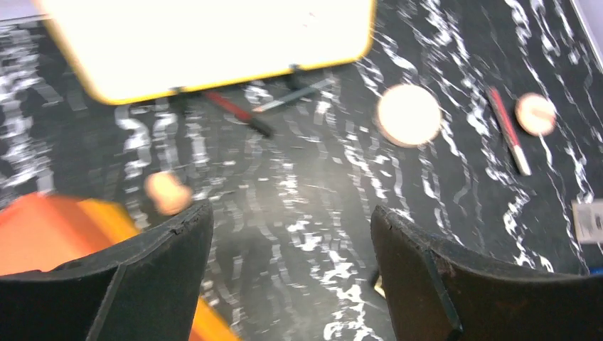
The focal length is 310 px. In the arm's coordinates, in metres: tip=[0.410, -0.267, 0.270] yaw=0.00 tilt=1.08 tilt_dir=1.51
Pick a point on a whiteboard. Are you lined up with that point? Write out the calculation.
Whiteboard: at (143, 47)
Spot straight below the gripper: (271, 225)
Offset right in the picture ≈ -0.151 m
Offset up in the picture ≈ 0.193 m
Picture right, in the arm's axes = (cos(yaw), sin(yaw)) = (cos(0.00), sin(0.00)) = (1.000, 0.000)
Picture up, in the arm's axes = (-sin(yaw), cos(yaw)) = (0.000, 1.000)
Move = offset right × picture right + offset up × picture up = -0.151 × (1.000, 0.000) + 0.193 × (0.000, 1.000) = (-0.151, 0.193) m
Goal = tip + move = (0.410, -0.267) + (-0.151, 0.193) = (0.259, -0.074) m
Distance to move = √((-0.151)² + 0.193²) = 0.245 m
Lined up (within 0.02 m)? 0.245 ≥ 0.02, so no
